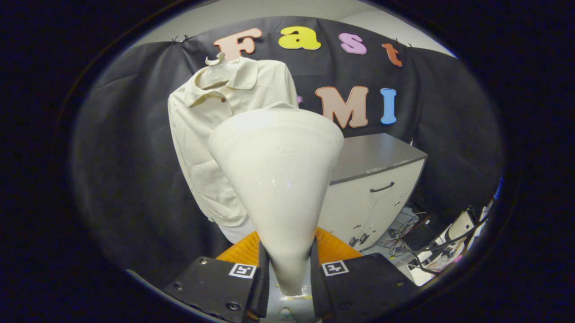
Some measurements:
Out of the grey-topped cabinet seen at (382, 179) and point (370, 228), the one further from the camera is point (370, 228).
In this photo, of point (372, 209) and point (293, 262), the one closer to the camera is point (293, 262).
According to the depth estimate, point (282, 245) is 3.7 in from the camera.
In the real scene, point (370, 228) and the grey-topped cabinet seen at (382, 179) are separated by 14.7 in, point to point.
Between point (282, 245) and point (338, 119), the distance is 31.3 in.
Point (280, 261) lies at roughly 3.7 in from the camera.
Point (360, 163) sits 17.5 in from the camera.
